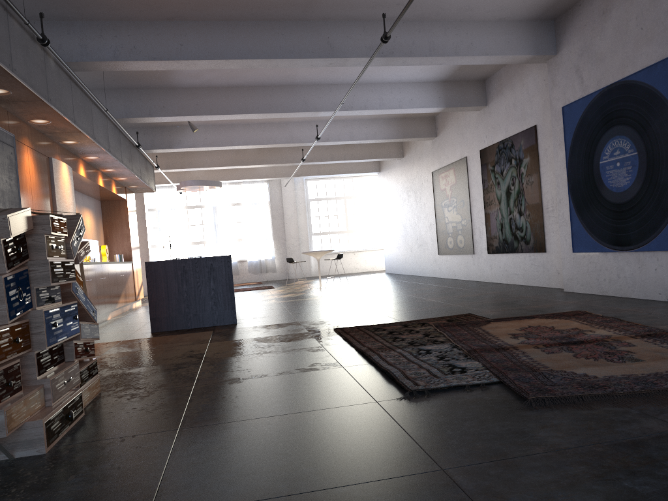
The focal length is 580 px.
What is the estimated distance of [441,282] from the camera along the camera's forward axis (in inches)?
506

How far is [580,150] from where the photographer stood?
8.00m

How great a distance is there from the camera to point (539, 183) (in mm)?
9564

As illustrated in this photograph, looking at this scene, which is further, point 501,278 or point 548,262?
point 501,278

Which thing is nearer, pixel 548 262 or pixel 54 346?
pixel 54 346

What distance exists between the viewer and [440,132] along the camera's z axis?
45.4 feet

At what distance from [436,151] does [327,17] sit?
7.03 meters

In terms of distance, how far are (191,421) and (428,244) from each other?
12.5 meters

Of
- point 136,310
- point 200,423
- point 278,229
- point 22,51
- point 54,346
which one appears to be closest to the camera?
point 200,423

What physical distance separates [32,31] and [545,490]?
6.04 meters

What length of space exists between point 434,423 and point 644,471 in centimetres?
101

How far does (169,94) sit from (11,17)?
191 inches

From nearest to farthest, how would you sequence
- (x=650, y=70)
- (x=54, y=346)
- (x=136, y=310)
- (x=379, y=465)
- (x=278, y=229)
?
1. (x=379, y=465)
2. (x=54, y=346)
3. (x=650, y=70)
4. (x=136, y=310)
5. (x=278, y=229)

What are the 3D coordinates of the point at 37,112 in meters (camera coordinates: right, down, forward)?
(-3.59, -1.68, 6.46)

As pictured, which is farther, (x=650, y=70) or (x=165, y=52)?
(x=165, y=52)

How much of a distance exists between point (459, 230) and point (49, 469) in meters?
11.3

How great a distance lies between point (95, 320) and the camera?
4.39 metres

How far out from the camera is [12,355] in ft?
9.57

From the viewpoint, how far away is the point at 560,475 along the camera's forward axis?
2119 mm

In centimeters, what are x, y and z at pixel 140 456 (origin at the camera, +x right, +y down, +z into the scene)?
(-103, 91, 272)

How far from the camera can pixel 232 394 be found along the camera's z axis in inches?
150

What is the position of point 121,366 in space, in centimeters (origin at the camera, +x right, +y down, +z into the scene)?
(-217, 95, 530)

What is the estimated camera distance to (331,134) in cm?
1359
